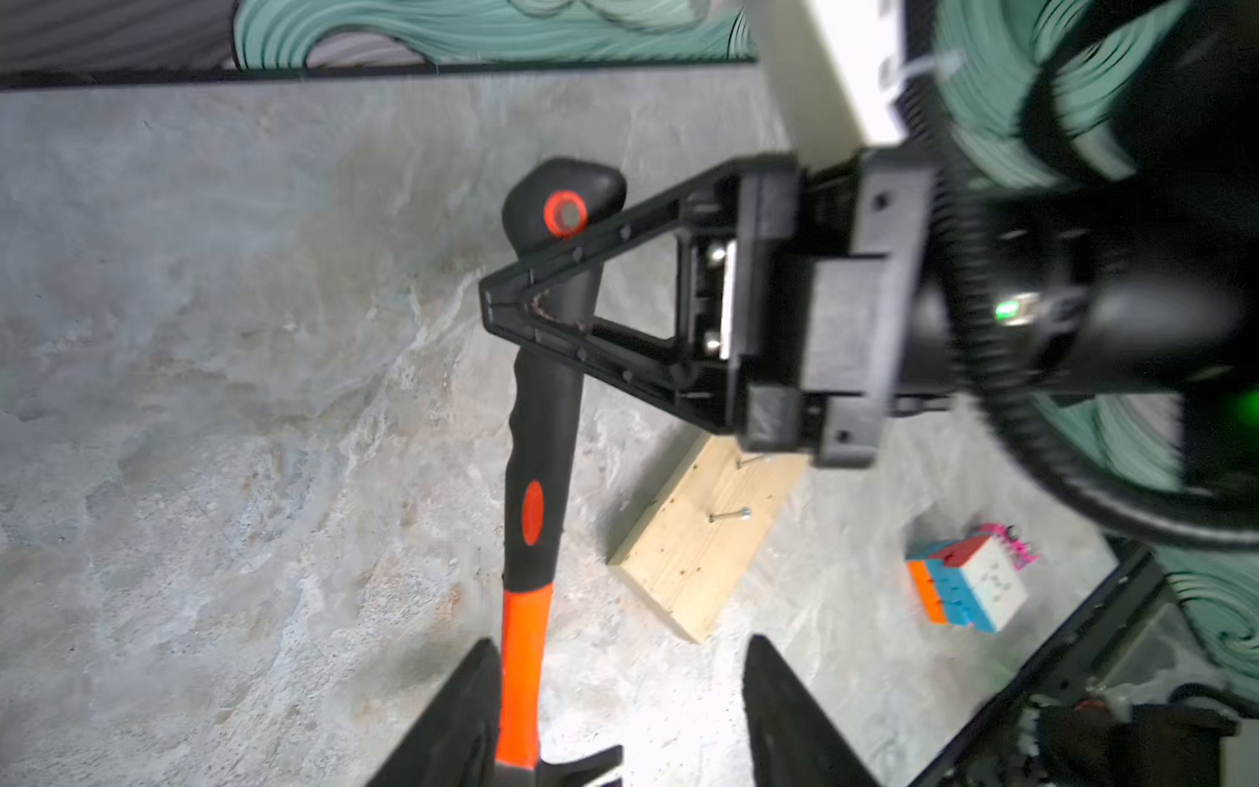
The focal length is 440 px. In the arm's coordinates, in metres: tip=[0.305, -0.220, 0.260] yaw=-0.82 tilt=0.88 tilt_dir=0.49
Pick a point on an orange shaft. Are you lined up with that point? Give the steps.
Orange shaft: pixel (521, 654)
Going straight down, the gripper lands at: (520, 608)
Gap right in the picture ≈ -0.012 m
Gap up in the picture ≈ -0.010 m
Picture right, in the arm's axes = (cos(yaw), sin(yaw)) = (cos(-0.82), sin(-0.82)) = (0.682, -0.731)
Picture up, in the arm's axes = (-sin(yaw), cos(yaw)) = (0.731, 0.682)
Move = gap right × picture right + gap up × picture up = -0.012 × (0.682, -0.731) + (-0.010) × (0.731, 0.682) = (-0.015, 0.002) m
New position = tip + move = (0.305, -0.220) + (-0.015, 0.002) = (0.290, -0.218) m
Length of the move = √((-0.015)² + 0.002²) = 0.015 m
Lined up (within 0.02 m)? 0.015 < 0.02, so yes
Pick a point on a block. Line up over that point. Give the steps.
Block: pixel (695, 545)
Going straight down, the gripper lands at: (520, 608)
Gap right in the picture ≈ 0.118 m
Gap up in the picture ≈ 0.039 m
Picture right, in the arm's axes = (cos(yaw), sin(yaw)) = (cos(-0.82), sin(-0.82)) = (0.682, -0.731)
Picture up, in the arm's axes = (-sin(yaw), cos(yaw)) = (0.731, 0.682)
Move = gap right × picture right + gap up × picture up = 0.118 × (0.682, -0.731) + 0.039 × (0.731, 0.682) = (0.109, -0.060) m
New position = tip + move = (0.305, -0.220) + (0.109, -0.060) = (0.414, -0.280) m
Length of the move = √(0.109² + (-0.060)²) = 0.124 m
Lined up already (within 0.02 m)? 0.124 ≥ 0.02, so no
